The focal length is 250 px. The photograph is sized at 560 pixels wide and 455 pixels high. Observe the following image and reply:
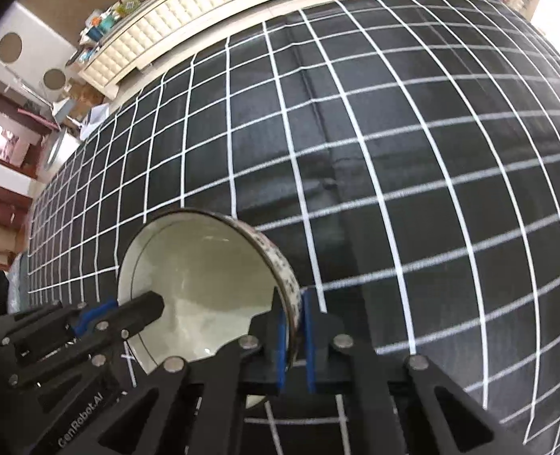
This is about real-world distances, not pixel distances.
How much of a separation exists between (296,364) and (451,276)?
0.392 ft

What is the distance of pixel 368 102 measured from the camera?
0.567ft

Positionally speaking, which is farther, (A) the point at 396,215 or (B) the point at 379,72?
(B) the point at 379,72

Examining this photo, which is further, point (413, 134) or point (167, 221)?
point (413, 134)

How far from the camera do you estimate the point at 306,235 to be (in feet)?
0.546

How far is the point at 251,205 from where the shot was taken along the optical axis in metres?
0.186

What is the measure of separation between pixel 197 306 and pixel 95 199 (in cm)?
26.2

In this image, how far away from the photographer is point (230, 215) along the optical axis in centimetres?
19.0

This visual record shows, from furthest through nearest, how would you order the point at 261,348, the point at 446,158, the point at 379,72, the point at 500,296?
1. the point at 379,72
2. the point at 446,158
3. the point at 500,296
4. the point at 261,348

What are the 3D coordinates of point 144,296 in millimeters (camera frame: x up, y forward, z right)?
(-43, 135, -87)

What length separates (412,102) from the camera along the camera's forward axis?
0.160 metres

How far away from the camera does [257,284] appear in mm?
140

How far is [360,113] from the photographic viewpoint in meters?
0.173

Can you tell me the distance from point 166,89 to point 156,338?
0.986 feet

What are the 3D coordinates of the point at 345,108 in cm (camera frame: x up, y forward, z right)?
(9.7, 17.8, 5.2)

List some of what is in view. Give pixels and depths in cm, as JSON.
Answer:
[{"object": "tablecloth", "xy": [413, 158], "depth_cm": 15.2}]

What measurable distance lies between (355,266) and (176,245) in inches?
4.44

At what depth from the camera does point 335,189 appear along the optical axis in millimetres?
167
